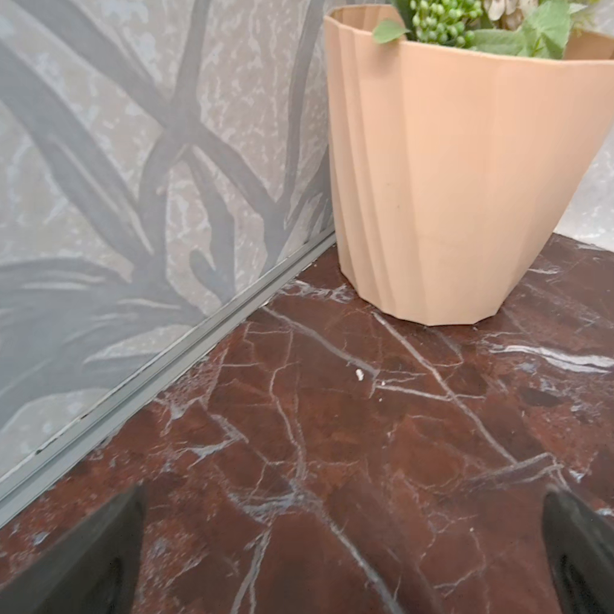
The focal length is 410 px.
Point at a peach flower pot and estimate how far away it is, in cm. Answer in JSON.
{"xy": [454, 174], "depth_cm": 22.7}
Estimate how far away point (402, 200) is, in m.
0.248
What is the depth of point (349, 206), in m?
0.288
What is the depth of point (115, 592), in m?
0.085
